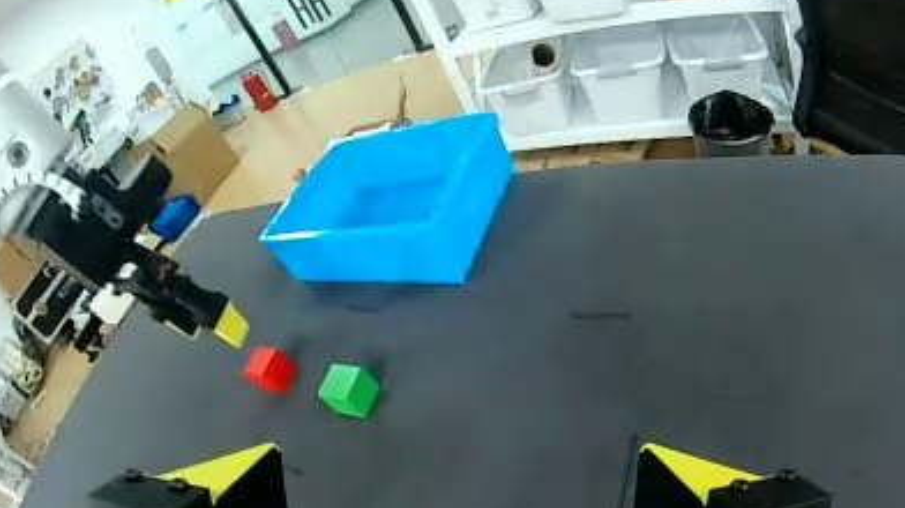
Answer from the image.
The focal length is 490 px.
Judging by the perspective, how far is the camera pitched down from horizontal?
37°
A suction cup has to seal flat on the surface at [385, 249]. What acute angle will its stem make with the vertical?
87°
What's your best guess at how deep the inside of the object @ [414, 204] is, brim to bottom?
70 mm
